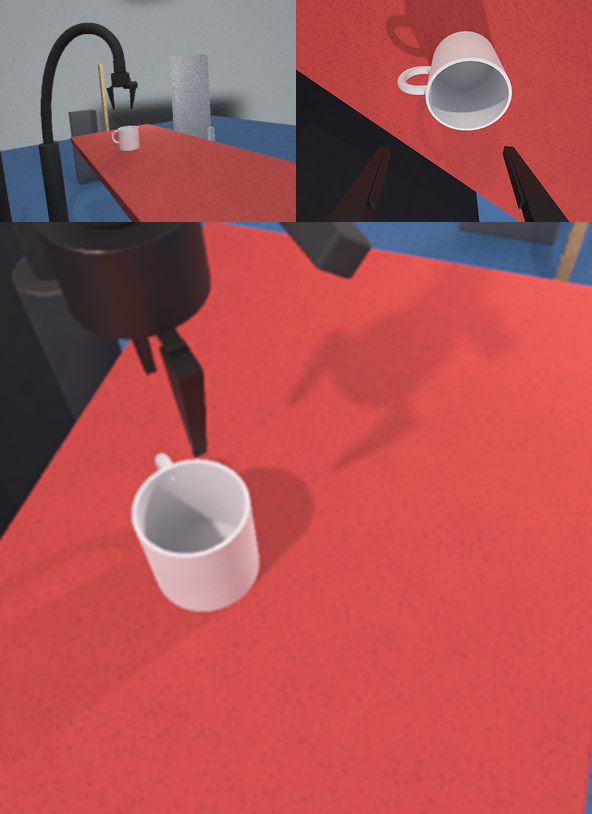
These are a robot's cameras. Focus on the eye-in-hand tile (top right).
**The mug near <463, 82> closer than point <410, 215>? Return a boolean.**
true

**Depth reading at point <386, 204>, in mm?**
The camera sees point <386, 204> at a depth of 651 millimetres.

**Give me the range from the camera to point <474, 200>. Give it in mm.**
Along the camera's viewing axis, point <474, 200> is 1034 millimetres out.

